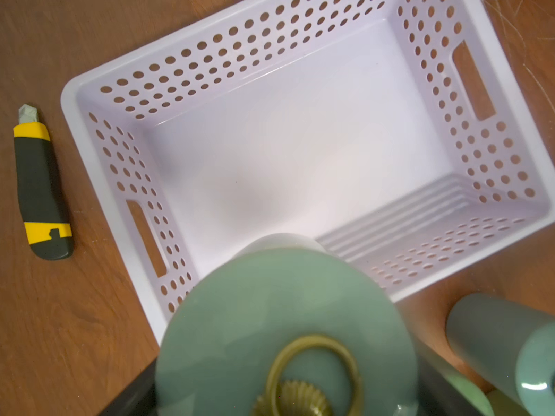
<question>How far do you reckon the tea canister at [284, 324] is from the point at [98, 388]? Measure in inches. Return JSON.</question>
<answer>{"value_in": 12.8}</answer>
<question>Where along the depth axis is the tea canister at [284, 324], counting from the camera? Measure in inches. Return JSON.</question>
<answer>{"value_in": 2.6}</answer>
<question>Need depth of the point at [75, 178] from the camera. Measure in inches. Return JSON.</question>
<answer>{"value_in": 10.9}</answer>
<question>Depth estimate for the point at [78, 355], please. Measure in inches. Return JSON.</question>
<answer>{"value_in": 10.6}</answer>
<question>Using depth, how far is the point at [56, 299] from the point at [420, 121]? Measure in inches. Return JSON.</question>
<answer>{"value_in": 17.8}</answer>
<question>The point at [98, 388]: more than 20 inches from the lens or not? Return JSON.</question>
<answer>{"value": false}</answer>
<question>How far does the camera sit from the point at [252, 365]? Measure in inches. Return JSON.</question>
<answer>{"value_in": 2.5}</answer>
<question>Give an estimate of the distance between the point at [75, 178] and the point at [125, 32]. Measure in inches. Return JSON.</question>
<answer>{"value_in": 6.6}</answer>
